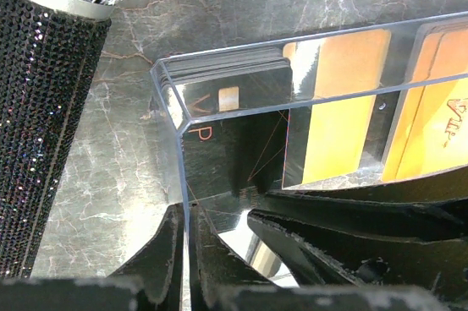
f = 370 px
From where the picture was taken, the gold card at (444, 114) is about 0.20 m away.
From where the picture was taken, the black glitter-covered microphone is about 0.10 m away.
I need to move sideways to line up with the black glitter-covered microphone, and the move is 0.04 m to the left.
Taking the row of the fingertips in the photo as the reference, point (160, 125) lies above it.
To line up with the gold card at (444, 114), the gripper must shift right.
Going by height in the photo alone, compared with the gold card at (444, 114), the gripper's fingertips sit lower.
